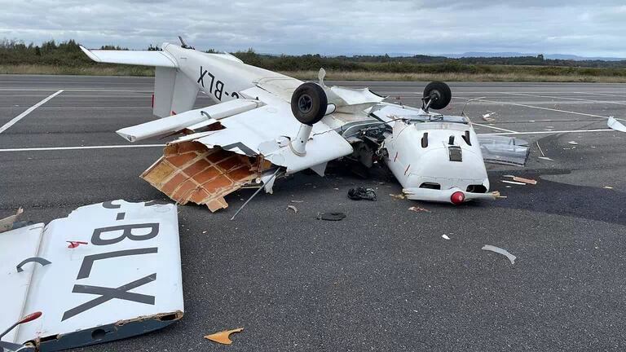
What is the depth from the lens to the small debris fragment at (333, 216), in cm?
559.4
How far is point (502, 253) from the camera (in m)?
4.828
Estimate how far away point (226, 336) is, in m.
3.260
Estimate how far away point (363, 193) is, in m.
6.324
